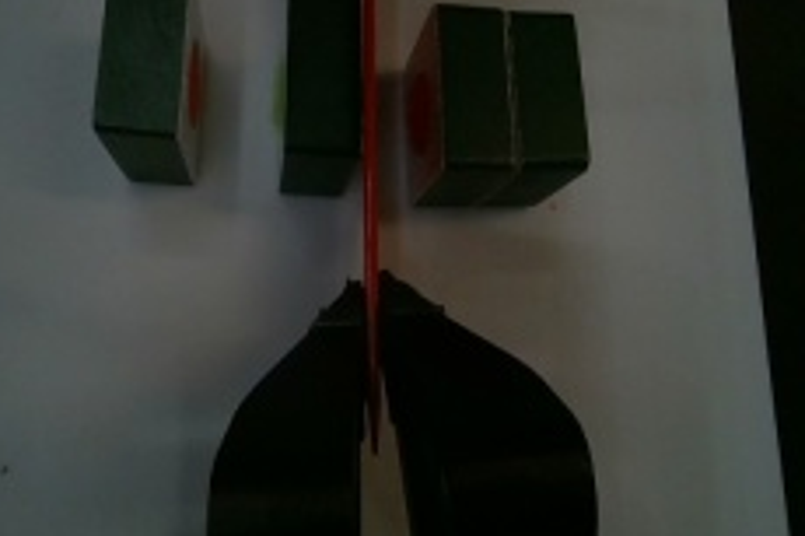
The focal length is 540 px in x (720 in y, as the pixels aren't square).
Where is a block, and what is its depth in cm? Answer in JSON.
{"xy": [320, 145], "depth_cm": 12.7}
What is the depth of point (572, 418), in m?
0.076
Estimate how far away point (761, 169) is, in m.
0.188
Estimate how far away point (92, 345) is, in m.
0.147
